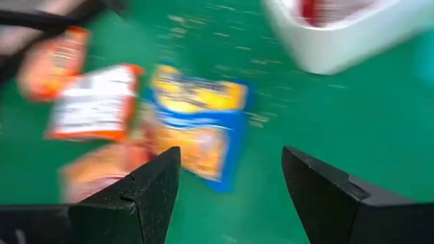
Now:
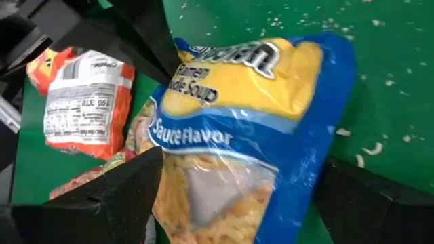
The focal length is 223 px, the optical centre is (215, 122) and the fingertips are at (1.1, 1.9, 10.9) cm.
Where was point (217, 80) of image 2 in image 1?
[205, 98]
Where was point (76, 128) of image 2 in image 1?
[94, 121]
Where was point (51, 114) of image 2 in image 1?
[62, 113]
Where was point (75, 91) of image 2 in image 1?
[90, 97]
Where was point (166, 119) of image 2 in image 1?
[177, 114]
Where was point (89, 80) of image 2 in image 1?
[105, 91]
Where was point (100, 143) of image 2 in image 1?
[117, 129]
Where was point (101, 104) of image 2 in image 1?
[115, 105]
